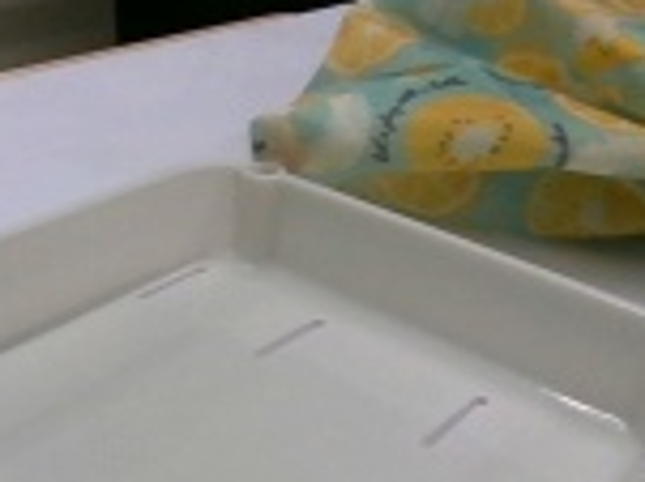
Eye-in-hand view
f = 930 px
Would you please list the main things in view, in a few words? Pale tray, fruit-patterned cloth or wrap, white tabletop
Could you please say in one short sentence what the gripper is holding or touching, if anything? No gripper is visible in the photo, and nothing is seen being held or touched by one.
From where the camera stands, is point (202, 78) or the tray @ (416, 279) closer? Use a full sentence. Of point (202, 78) and the tray @ (416, 279), nearest the camera position is the tray @ (416, 279).
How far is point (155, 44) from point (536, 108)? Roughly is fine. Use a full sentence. In the real scene, point (155, 44) and point (536, 108) are separated by 348mm, point to point.
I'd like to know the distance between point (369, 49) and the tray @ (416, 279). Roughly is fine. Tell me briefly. Straight-line distance, point (369, 49) to the tray @ (416, 279): 132mm.
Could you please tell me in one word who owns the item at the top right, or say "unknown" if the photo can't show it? Unknown
